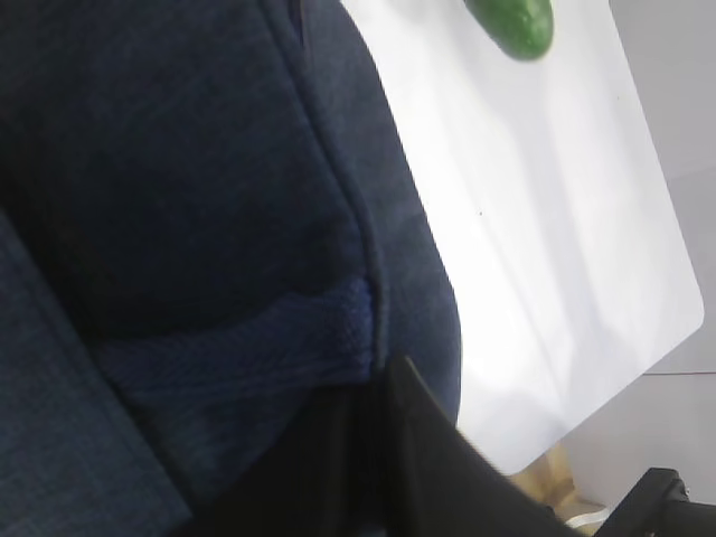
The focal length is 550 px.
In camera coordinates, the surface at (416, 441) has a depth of 0.083 meters.
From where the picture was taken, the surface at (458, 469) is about 0.075 meters away.
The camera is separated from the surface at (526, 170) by 0.501 meters.
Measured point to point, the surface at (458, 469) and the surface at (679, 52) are 0.823 meters apart.
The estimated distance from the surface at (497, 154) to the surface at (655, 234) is 0.257 meters.
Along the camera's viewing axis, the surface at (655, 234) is 0.616 meters out.
